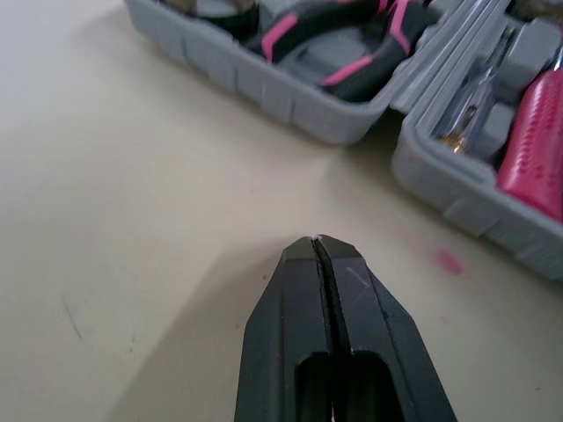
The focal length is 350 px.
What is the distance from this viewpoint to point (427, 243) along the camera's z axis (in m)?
0.110

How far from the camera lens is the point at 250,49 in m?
0.124

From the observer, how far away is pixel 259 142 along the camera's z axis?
0.123 metres

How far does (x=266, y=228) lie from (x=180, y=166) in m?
0.036

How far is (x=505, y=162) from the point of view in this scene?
11.1 cm

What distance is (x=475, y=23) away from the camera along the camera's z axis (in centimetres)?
14.7

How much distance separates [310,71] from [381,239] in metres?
0.073

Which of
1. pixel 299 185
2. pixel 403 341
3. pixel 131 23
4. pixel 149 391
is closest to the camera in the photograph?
pixel 403 341

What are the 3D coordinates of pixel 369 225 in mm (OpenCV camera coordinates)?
(28, 5, 111)

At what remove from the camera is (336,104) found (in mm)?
108

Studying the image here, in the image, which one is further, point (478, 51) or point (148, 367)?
point (478, 51)

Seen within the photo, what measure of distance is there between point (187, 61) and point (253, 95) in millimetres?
31

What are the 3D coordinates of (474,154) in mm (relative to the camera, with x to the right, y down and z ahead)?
(65, -19, 116)

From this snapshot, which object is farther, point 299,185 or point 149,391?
point 299,185

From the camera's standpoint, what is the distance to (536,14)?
179 mm

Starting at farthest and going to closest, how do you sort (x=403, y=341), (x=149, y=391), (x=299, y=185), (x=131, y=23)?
(x=131, y=23)
(x=299, y=185)
(x=149, y=391)
(x=403, y=341)

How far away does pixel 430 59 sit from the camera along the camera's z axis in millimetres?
126

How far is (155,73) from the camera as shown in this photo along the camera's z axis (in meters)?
0.135

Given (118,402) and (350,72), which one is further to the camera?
(350,72)

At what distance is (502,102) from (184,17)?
0.127 m

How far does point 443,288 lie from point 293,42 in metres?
0.105

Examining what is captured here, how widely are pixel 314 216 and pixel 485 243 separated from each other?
57 mm

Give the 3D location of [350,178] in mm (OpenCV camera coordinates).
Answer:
(24, -11, 120)
